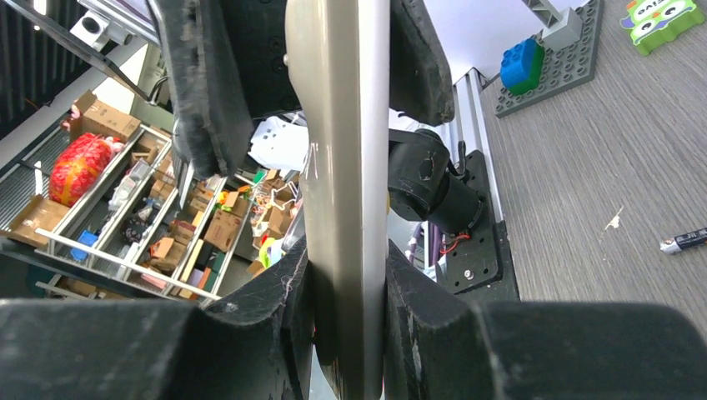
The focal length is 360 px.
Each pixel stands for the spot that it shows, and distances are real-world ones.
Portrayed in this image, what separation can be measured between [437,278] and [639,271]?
0.22m

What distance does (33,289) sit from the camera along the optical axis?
339.1 cm

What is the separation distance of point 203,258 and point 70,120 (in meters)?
1.88

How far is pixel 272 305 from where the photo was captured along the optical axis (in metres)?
0.07

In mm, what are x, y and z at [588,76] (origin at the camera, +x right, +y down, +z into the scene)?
(257, -138, 394)

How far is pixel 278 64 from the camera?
143 millimetres

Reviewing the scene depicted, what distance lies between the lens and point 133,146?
383.4cm

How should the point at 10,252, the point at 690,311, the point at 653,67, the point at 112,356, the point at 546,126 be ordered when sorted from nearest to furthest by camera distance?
the point at 112,356 < the point at 690,311 < the point at 653,67 < the point at 546,126 < the point at 10,252

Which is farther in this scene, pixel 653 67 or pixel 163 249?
pixel 163 249

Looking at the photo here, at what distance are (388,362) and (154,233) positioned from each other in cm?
418.3

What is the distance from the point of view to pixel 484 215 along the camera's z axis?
1.389 feet

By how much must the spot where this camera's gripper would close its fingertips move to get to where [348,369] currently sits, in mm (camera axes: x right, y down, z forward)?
(1, 30, -50)

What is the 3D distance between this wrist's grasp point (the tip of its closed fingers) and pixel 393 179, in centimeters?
23.2

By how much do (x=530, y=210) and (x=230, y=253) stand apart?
393.9 cm

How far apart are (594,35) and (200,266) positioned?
400.3cm

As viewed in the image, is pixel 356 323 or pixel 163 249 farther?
pixel 163 249

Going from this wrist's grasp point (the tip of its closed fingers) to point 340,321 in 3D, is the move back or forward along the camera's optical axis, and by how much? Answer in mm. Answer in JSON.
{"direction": "back", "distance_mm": 55}

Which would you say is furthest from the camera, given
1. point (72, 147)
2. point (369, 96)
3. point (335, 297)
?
point (72, 147)

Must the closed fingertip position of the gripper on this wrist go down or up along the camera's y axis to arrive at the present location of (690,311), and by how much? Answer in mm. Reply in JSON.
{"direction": "down", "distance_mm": 55}

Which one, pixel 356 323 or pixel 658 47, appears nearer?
pixel 356 323

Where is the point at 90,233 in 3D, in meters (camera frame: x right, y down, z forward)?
(-2.517, 0.308, 3.388)

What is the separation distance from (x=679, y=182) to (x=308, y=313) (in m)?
0.32

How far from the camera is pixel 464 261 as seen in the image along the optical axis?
418 mm

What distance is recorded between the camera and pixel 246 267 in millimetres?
4015

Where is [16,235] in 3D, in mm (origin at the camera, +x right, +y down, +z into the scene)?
(-2950, 297, 3104)

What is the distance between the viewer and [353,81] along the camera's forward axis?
70 millimetres

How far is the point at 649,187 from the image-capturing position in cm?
29.2
